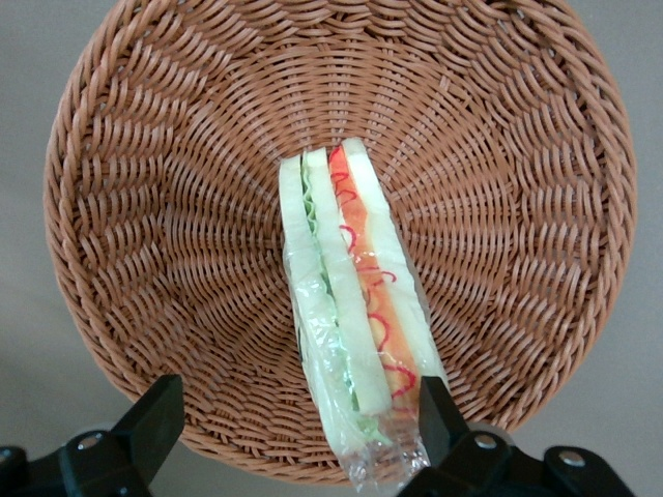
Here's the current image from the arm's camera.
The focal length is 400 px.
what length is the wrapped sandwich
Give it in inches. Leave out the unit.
5.8
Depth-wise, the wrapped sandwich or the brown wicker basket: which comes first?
wrapped sandwich
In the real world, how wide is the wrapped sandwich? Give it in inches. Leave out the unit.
2.2
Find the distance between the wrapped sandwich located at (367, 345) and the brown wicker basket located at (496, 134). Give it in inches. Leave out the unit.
5.9
